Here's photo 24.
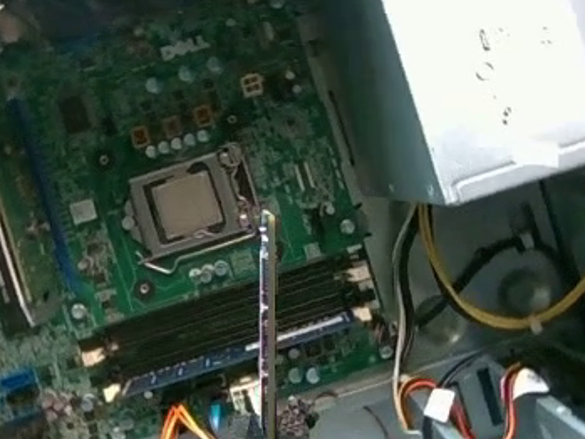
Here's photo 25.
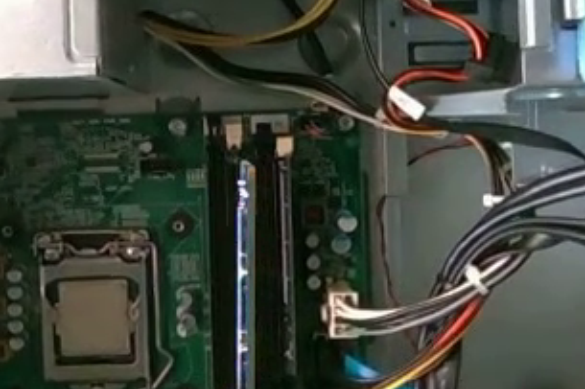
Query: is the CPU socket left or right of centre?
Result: Left.
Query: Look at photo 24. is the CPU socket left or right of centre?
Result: Left.
